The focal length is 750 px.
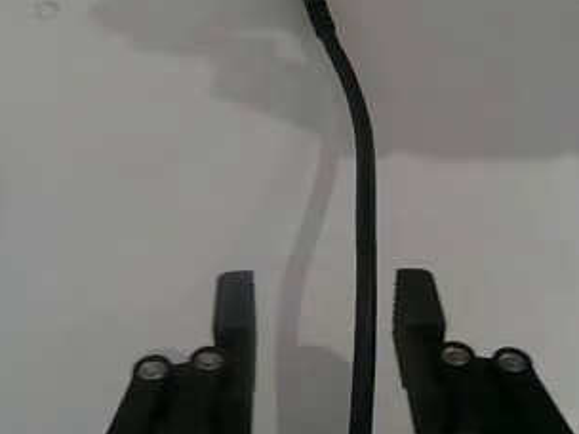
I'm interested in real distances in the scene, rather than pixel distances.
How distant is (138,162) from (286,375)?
0.086m

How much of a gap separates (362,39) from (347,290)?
10.5 centimetres

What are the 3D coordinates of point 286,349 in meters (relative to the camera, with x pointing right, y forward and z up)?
(-0.001, 0.211, -0.037)

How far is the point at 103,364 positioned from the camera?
206 millimetres

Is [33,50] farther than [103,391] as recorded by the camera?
Yes

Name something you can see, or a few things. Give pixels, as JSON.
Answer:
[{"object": "data cable", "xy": [364, 183]}]

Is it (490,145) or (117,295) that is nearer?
(117,295)

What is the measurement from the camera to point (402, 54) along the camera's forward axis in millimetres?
276

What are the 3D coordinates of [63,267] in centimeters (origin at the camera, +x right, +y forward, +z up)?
(-6.6, 22.1, -1.5)

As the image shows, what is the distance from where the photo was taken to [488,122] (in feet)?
0.852

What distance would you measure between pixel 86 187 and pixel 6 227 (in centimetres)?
2.7

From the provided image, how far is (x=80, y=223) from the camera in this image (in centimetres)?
22.9

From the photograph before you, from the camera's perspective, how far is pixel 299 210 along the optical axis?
0.237 m

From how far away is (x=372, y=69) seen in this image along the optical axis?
27.0 centimetres

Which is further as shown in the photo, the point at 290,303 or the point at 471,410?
the point at 290,303

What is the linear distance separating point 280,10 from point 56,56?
0.085m

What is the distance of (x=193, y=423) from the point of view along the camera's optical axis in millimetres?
140

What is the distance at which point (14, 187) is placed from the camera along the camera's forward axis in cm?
23.5
